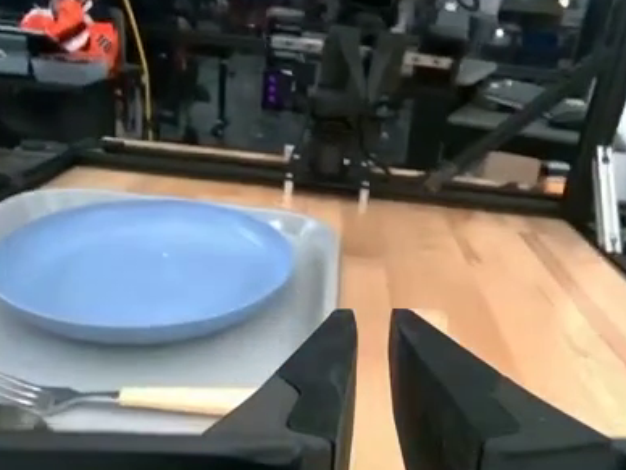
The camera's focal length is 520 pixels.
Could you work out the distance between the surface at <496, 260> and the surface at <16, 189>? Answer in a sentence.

It's about 56.8 centimetres.

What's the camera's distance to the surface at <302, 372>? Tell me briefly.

Looks like 7.5 centimetres.

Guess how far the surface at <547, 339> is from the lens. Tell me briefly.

Approximately 45.4 centimetres.

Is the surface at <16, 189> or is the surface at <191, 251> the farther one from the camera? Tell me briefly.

Farther: the surface at <16, 189>

